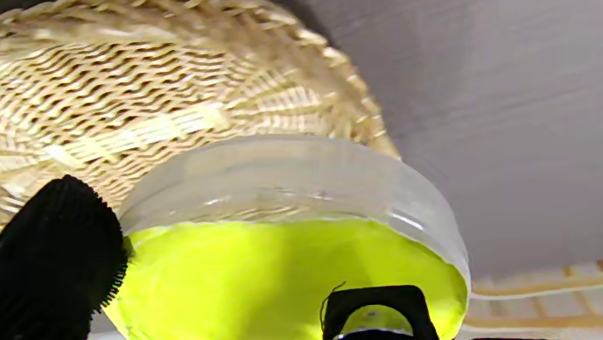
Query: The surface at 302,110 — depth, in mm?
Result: 276 mm.
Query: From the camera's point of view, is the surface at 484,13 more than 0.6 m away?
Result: No.
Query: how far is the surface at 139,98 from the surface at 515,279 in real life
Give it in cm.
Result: 40.0 cm.
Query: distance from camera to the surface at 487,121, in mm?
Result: 300 mm.
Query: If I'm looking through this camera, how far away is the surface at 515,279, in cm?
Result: 47.9 cm.
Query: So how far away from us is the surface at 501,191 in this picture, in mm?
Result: 359 mm.
